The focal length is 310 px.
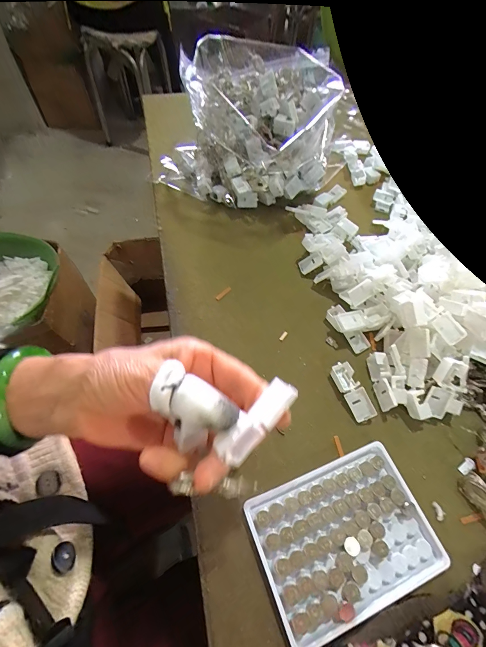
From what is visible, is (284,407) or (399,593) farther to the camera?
(399,593)

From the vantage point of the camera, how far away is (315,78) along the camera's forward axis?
40.7 centimetres

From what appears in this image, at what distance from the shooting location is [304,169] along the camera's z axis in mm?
413

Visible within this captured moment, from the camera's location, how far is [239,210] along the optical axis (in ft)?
1.401

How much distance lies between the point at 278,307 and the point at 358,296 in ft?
0.278

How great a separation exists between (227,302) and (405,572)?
0.906 ft

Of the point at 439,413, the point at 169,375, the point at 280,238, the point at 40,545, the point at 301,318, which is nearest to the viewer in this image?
the point at 169,375

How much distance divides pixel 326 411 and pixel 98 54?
1.972m

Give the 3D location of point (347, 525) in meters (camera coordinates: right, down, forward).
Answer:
(0.079, 0.154, 0.239)

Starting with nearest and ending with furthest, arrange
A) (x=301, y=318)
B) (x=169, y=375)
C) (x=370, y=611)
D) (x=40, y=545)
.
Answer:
(x=169, y=375) < (x=370, y=611) < (x=40, y=545) < (x=301, y=318)

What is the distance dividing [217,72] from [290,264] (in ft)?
0.902

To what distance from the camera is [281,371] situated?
12.21 inches

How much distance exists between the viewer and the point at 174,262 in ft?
1.220

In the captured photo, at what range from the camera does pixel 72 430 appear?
202 mm

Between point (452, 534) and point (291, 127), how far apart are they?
44.8 cm

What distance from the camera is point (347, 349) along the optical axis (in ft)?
1.074

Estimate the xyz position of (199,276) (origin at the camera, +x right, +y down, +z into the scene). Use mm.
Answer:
(-51, -55, 365)

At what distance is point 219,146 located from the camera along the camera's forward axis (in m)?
0.398

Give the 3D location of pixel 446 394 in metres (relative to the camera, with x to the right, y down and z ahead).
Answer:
(0.185, 0.065, 0.284)

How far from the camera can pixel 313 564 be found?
0.229 meters

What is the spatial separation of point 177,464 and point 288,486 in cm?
11.5

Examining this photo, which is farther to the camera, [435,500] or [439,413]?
[439,413]

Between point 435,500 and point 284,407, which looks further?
point 435,500
